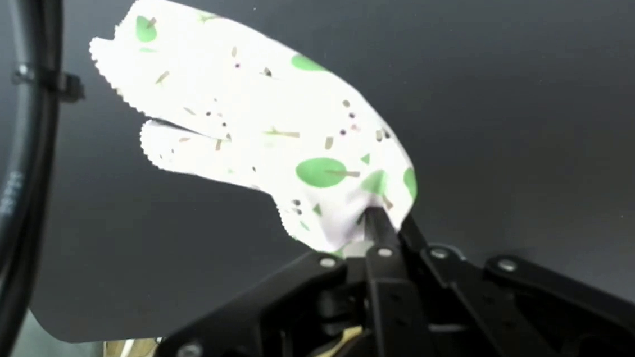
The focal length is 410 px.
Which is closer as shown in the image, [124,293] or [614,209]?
[614,209]

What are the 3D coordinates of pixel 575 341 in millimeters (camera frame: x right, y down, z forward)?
(66, 41, 104)

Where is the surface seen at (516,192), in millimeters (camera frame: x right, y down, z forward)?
(199, 14, 414)

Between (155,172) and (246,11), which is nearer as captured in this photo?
(246,11)

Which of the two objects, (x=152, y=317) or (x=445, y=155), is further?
(x=152, y=317)

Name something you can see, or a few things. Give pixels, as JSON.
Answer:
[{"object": "paper", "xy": [257, 97]}]

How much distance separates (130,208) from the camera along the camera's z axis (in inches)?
21.21

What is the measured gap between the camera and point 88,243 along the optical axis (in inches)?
22.86

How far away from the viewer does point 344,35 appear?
15.68 inches

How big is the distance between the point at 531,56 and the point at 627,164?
0.14 metres

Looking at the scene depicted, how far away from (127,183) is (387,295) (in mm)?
500

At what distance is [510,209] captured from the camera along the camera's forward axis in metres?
0.42

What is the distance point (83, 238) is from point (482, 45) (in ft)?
1.83

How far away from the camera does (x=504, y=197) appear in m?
0.42

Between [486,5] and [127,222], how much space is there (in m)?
0.49

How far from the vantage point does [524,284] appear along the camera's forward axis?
4.39 inches

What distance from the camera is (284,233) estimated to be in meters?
0.49

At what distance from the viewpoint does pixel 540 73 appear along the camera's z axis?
371mm
